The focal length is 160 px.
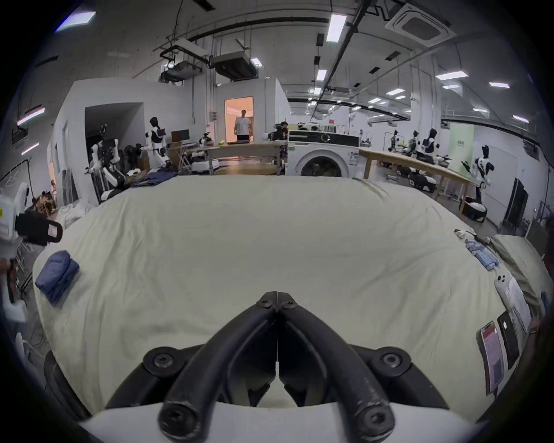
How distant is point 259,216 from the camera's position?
46.7cm

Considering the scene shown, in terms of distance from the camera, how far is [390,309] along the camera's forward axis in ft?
0.640

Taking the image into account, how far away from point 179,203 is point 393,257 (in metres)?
0.702

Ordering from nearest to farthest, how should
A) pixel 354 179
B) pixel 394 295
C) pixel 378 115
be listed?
pixel 394 295
pixel 354 179
pixel 378 115

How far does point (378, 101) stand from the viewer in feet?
17.358

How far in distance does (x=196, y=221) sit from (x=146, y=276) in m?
0.224

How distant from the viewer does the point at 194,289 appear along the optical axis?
240 mm

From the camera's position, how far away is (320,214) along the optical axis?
48.1cm

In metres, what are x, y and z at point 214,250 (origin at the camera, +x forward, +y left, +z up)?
(0.332, 0.133, -0.062)

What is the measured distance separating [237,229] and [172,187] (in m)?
0.627

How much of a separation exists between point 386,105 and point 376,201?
8530 mm

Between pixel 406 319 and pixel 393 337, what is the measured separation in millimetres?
43

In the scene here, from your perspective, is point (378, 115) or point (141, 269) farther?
point (378, 115)

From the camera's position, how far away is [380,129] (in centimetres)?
551.8

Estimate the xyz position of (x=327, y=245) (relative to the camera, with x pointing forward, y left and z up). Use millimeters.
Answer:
(345, -110, -53)

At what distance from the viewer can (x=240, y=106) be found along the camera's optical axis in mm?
5256

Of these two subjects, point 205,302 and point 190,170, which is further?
point 190,170

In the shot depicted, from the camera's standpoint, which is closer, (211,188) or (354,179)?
(211,188)

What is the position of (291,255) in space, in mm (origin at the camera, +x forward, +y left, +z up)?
(323, -30, -67)

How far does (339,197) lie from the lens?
23.50 inches

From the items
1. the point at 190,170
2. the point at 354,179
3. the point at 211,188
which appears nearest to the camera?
the point at 211,188

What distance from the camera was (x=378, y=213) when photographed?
47.9 centimetres

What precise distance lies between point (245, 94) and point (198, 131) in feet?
7.163
